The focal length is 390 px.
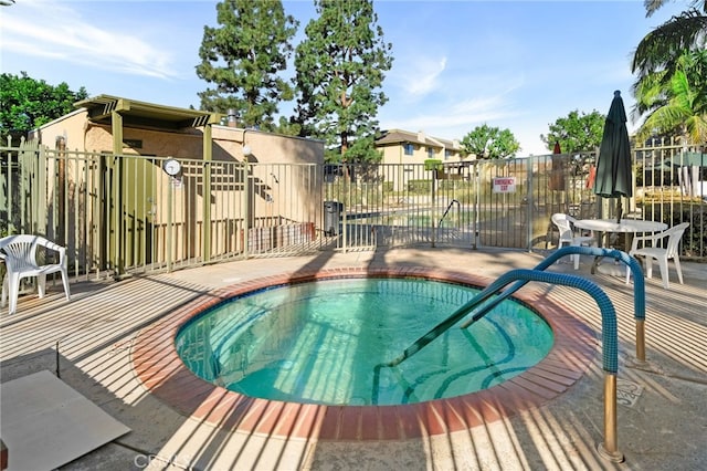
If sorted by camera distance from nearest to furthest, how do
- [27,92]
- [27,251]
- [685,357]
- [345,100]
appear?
[685,357] < [27,251] < [27,92] < [345,100]

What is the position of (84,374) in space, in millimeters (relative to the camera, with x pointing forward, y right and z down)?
(3043, -2076, 1070)

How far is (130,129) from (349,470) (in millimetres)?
8001

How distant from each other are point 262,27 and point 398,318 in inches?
876

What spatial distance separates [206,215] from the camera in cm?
787

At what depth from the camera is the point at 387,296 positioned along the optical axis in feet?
20.8

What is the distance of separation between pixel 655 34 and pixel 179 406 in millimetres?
12488

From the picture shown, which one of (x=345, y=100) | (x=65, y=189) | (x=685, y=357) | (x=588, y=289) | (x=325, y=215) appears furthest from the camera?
(x=345, y=100)

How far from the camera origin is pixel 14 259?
4.76m

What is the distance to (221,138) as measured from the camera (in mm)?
9266

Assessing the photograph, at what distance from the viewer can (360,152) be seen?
26656 mm

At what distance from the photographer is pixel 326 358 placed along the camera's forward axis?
4.06 meters

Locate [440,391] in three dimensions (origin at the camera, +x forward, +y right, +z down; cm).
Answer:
(334, 73, 132)

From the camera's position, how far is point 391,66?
89.2ft

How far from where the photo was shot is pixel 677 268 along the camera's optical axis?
5.67m

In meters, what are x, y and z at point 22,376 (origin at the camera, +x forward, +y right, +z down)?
(2.98, -2.50, 1.06)

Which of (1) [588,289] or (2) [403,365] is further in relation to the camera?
(2) [403,365]

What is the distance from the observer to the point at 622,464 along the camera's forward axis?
6.45 feet

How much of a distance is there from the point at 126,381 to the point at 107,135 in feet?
21.2

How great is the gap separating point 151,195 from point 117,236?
1759 mm

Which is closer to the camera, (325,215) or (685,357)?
(685,357)

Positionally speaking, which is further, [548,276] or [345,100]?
[345,100]

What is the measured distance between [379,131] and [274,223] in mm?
19280
